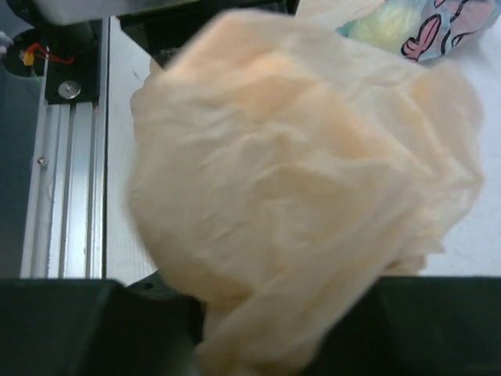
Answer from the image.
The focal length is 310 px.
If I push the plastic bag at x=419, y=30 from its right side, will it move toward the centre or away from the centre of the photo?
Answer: Toward the centre
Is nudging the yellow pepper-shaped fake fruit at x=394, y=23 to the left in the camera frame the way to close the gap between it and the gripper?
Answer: Yes
